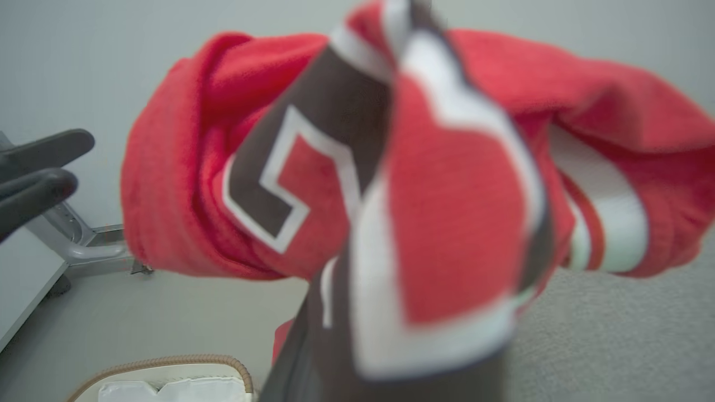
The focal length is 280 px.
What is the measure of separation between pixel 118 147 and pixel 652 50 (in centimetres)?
135.6

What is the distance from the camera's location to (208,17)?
0.52 meters

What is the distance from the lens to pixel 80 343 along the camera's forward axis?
624mm

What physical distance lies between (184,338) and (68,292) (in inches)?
18.66

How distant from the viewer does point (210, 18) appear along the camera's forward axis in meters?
0.52

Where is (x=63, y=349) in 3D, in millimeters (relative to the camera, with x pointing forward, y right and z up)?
(615, -727, -319)

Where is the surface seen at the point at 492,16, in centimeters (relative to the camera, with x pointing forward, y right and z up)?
(56.1, 28.2, 43.1)

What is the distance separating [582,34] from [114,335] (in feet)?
4.31

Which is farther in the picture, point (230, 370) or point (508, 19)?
point (508, 19)

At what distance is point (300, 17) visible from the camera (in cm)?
53.6

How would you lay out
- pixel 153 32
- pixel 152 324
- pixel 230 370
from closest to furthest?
pixel 230 370
pixel 153 32
pixel 152 324

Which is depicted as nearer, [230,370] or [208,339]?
[230,370]

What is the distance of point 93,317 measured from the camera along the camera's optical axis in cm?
68.1

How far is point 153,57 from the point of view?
1.811 ft

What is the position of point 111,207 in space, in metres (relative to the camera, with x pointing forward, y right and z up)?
(0.794, -0.748, 0.036)

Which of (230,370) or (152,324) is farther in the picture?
(152,324)

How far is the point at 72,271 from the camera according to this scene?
31.31 inches

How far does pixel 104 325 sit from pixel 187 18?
0.75 m

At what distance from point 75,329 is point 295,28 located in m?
0.91

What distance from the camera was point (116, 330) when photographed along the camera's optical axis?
64.7cm

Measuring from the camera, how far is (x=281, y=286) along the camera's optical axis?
2.312ft

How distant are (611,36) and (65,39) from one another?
1185 mm

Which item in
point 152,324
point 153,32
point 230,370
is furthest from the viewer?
point 152,324
